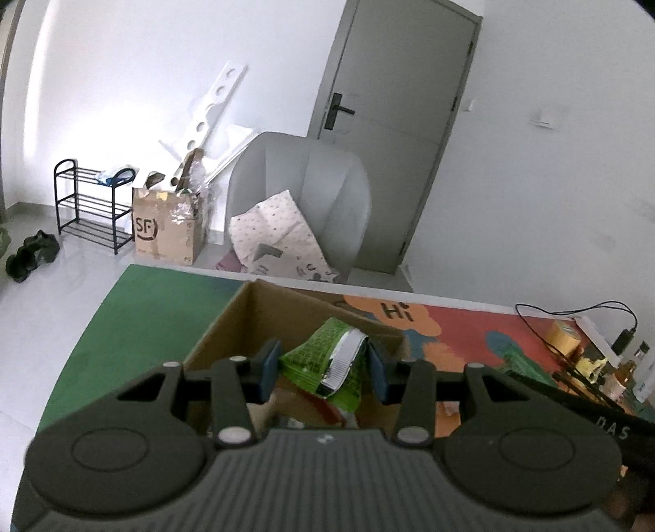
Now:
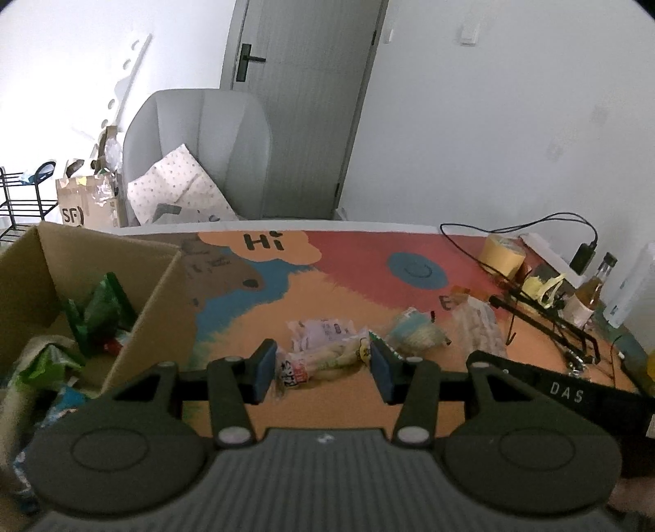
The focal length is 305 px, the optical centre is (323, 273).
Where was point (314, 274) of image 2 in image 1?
[439, 346]
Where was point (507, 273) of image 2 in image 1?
[565, 353]
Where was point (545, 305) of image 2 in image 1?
[591, 381]
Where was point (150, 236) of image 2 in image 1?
[300, 291]
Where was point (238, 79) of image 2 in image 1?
[326, 126]
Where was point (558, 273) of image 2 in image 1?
[603, 355]
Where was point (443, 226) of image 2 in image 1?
[517, 306]
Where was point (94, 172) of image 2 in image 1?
[175, 190]
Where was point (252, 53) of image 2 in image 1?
[342, 104]
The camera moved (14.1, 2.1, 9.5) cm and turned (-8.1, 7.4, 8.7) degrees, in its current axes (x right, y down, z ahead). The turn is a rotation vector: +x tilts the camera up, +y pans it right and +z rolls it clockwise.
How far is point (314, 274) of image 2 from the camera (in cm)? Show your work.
In image 1: (439, 346)
Lens distortion: too large to triangulate
Estimated depth: about 37.4 cm
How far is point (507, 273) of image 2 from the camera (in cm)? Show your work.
In image 1: (565, 353)
Lens distortion: too large to triangulate
Estimated depth: about 45.5 cm
